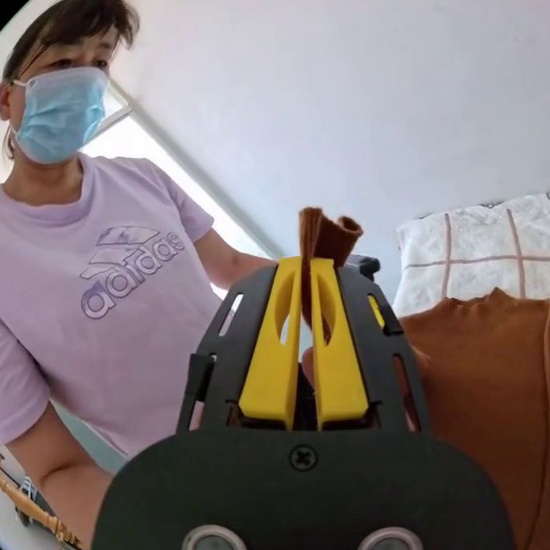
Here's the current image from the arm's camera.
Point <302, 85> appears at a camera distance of 0.588 meters.
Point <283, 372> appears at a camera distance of 0.068 meters.
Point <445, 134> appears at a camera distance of 0.456 meters.
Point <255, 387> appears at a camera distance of 0.065 meters.
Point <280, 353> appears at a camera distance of 0.074 meters.
